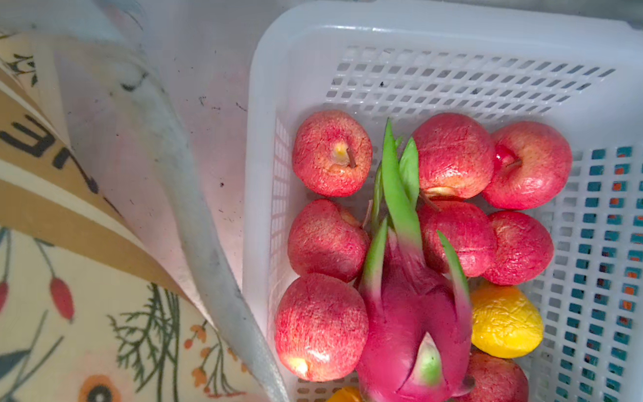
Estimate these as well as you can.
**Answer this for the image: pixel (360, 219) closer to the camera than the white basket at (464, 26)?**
no

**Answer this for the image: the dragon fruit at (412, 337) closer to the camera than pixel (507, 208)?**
yes

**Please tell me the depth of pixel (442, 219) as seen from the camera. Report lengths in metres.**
0.25 m

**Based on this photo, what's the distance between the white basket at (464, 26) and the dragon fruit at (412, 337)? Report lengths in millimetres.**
162 mm

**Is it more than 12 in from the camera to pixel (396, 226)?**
no

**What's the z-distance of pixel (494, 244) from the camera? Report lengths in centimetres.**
25 cm

